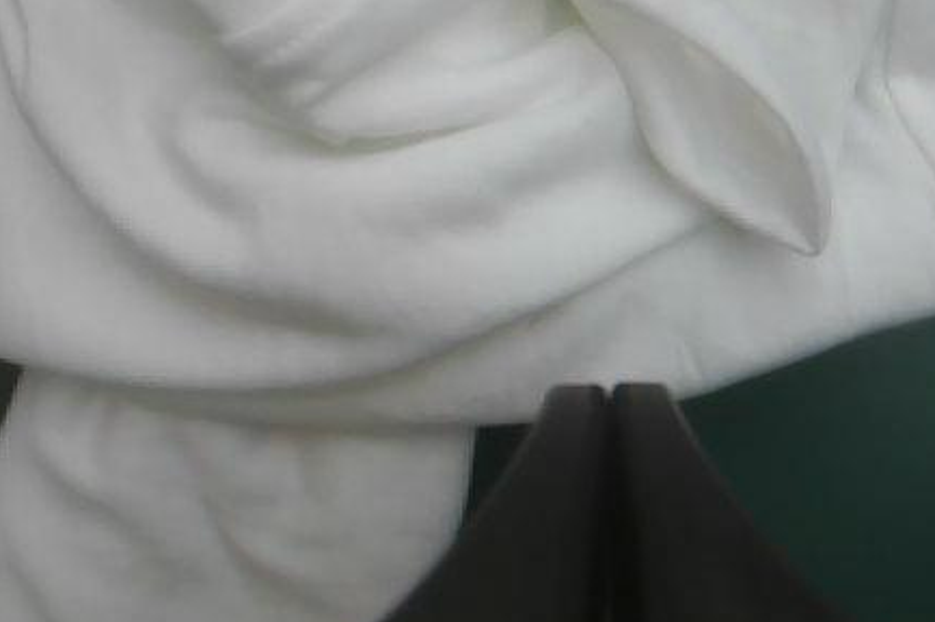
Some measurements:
Prompt: Is the closest approach of the TCP's axis to the T-shirt at (465, 147) within 5 centimetres?
Response: yes

Prompt: What's the along-axis gap between the gripper tips and the T-shirt at (465, 147)? [cm] A rough figure will do. Spell it out.
Response: six centimetres

